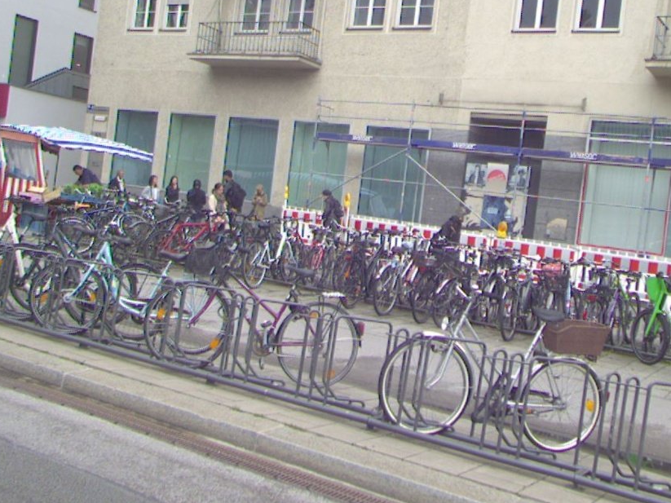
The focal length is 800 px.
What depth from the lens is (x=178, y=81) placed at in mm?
27288

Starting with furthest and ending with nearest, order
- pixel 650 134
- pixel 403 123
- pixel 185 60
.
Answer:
pixel 185 60
pixel 403 123
pixel 650 134

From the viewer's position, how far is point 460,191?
21438 mm

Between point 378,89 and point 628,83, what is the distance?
23.1 feet

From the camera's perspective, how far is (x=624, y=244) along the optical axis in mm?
19831

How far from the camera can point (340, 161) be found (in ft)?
77.8

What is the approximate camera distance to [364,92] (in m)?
23.2

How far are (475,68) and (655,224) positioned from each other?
240 inches

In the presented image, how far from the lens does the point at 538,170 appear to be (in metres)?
20.3

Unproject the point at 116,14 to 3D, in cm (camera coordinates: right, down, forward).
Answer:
(-780, -821, 2900)

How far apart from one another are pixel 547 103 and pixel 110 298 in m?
15.6

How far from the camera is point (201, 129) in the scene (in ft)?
131

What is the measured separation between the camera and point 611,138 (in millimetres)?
19057

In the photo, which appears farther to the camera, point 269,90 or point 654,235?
point 269,90

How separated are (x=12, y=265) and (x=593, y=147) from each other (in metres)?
15.5

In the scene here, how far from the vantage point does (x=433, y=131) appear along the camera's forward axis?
21.9 m

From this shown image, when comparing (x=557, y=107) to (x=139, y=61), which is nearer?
(x=557, y=107)

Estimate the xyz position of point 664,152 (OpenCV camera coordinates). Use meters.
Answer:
(8.09, -2.36, 19.31)

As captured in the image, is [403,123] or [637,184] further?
[403,123]

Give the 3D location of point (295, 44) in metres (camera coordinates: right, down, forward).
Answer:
(-1.22, -6.21, 24.93)

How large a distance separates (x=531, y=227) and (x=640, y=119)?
3.67 m

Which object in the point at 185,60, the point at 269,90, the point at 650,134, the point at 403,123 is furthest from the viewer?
the point at 185,60

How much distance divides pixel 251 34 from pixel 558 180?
1145 centimetres
